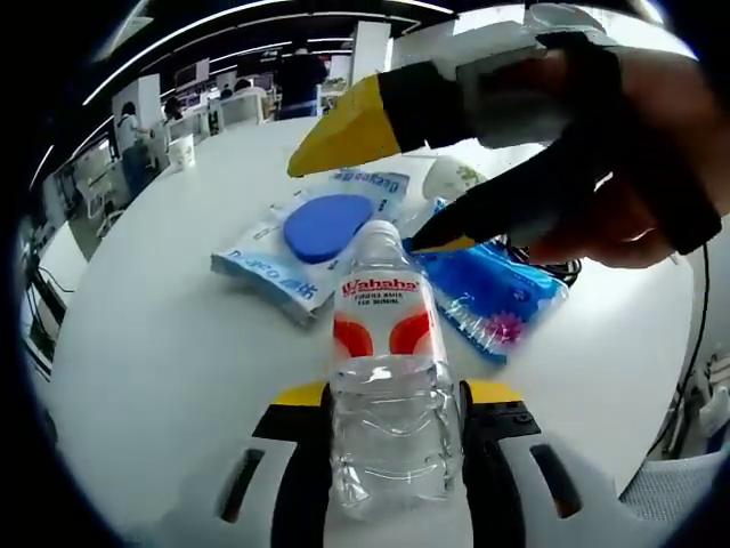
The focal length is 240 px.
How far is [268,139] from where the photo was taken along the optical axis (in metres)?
0.498

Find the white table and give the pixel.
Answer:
(159,343)

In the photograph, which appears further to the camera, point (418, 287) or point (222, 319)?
point (222, 319)

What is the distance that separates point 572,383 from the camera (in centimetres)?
13.7

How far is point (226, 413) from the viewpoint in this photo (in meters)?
0.106

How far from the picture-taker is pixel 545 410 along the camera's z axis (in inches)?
4.89

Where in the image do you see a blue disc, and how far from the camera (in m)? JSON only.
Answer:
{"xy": [329, 225], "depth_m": 0.217}

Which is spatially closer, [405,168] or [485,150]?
[405,168]

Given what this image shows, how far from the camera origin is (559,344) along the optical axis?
16.3 centimetres

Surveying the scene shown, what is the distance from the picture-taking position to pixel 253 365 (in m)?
0.131

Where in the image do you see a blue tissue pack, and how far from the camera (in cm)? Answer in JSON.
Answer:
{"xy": [491, 291], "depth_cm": 17.2}

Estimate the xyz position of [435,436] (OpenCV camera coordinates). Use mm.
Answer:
(17, 58, 75)

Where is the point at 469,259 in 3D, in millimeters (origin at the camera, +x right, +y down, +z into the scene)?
(62, -17, 178)

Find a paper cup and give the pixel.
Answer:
(180, 151)

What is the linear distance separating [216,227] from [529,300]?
32.5 cm

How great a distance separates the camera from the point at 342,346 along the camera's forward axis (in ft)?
0.328

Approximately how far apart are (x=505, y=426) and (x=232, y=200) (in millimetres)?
368

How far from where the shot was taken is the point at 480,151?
1.811ft

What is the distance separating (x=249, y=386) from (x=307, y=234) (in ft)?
0.448

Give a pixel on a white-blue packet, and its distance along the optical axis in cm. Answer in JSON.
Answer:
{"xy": [265, 268], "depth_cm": 16.2}

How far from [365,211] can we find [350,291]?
0.485 feet

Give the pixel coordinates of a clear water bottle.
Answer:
[391, 388]

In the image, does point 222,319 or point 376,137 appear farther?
point 222,319
